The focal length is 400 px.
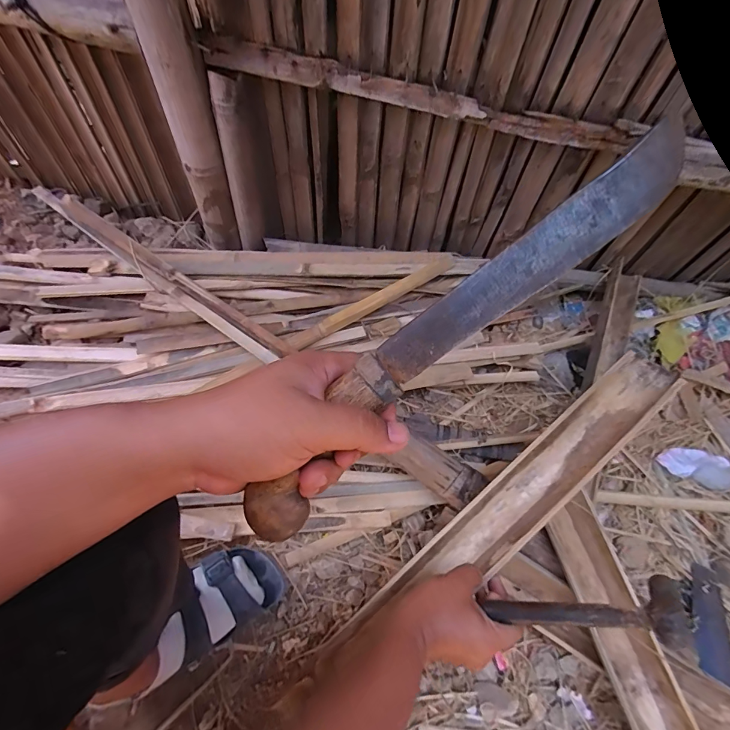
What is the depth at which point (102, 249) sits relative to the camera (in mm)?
785

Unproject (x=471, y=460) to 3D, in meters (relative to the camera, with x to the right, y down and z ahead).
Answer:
(0.186, 0.167, 0.701)

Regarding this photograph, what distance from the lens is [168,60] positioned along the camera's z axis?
56.3 centimetres

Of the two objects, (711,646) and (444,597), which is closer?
(444,597)

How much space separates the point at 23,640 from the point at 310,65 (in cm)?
69.7

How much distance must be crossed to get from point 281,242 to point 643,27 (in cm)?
63.2

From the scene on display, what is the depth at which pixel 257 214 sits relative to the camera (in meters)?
0.764

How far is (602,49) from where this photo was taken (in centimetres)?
54.8

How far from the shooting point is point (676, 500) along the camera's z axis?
0.691m

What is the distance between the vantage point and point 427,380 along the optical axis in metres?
0.695

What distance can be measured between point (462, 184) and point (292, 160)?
0.306 m

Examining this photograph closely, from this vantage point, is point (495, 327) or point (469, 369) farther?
point (495, 327)

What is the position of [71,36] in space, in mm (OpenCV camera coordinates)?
(-413, -463, 566)

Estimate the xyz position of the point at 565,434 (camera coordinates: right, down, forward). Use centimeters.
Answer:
(26.3, 9.2, 52.8)

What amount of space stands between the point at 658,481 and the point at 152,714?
2.852 feet

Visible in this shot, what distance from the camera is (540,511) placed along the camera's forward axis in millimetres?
492

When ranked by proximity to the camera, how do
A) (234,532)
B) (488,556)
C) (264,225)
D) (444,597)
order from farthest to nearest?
(264,225), (234,532), (488,556), (444,597)

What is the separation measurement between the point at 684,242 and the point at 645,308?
145 millimetres

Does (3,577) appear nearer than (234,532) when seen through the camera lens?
Yes

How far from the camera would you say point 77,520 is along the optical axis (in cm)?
21.0

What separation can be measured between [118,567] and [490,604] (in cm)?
34.9

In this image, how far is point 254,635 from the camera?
59.2 cm

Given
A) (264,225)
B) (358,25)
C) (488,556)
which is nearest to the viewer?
(488,556)
